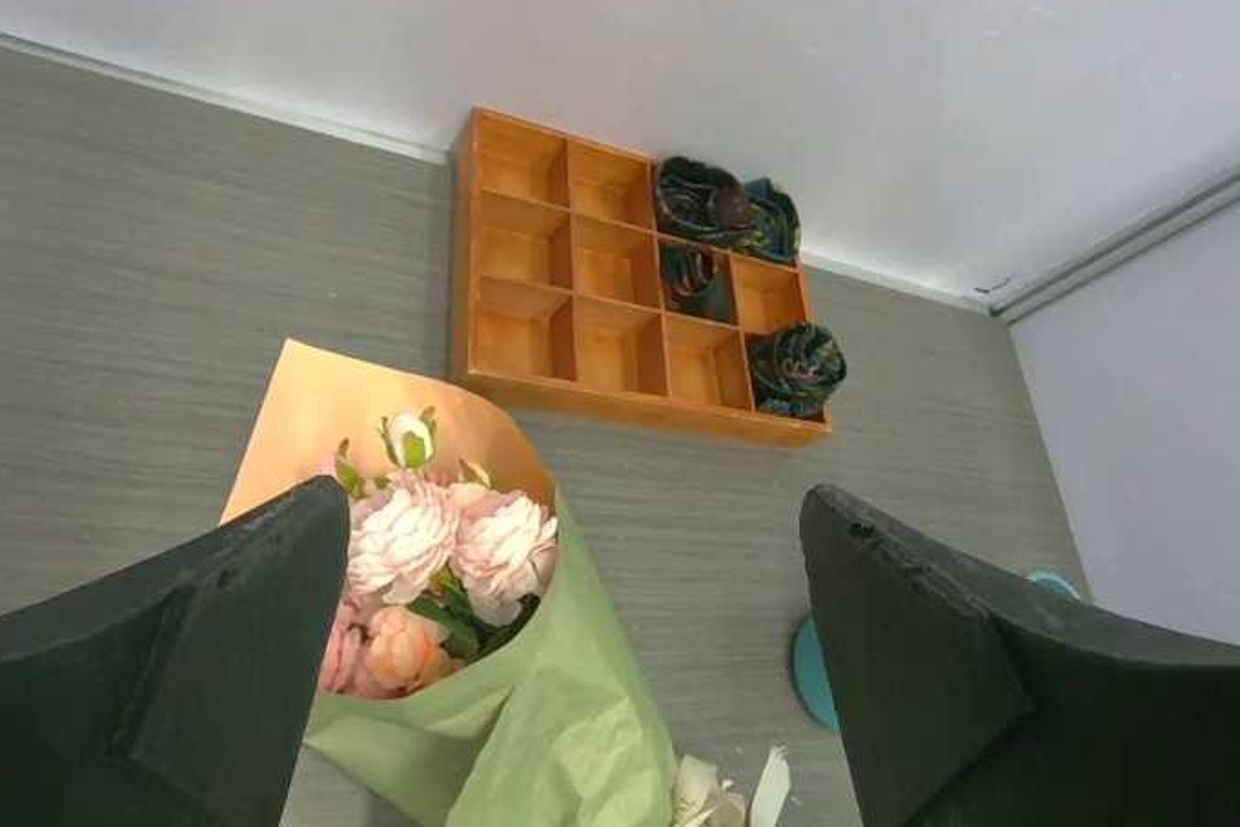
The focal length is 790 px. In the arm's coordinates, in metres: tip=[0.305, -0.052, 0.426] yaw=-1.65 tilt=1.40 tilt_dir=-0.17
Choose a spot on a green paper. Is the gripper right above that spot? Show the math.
Green paper: at (528, 745)
Spot straight below the gripper: (284, 724)
Gap right in the image: about 0.117 m
Gap up in the image: about -0.016 m
Image right, in the arm's axes = (cos(yaw), sin(yaw)) = (cos(-1.65), sin(-1.65)) = (-0.079, -0.997)
Image up, in the arm's axes = (-sin(yaw), cos(yaw)) = (0.997, -0.079)
Move = gap right * image right + gap up * image up = 0.117 * (-0.079, -0.997) + (-0.016) * (0.997, -0.079) = (-0.025, -0.115) m
New position = tip + move = (0.305, -0.052) + (-0.025, -0.115) = (0.280, -0.167) m
Distance to move = sqrt((-0.025)^2 + (-0.115)^2) = 0.118 m
Lined up (within 0.02 m)? 0.118 >= 0.02, so no
